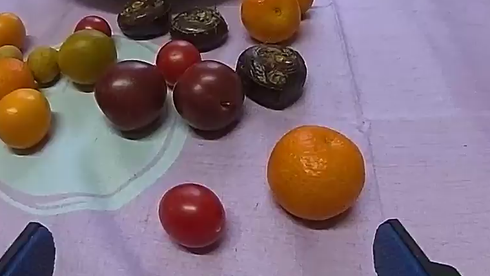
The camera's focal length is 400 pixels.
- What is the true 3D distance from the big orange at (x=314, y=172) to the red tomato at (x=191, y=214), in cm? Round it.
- about 6cm
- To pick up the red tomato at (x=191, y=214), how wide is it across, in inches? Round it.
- about 1in
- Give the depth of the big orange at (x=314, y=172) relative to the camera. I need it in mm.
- about 168mm
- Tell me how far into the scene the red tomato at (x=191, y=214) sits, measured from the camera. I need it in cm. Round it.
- about 17cm
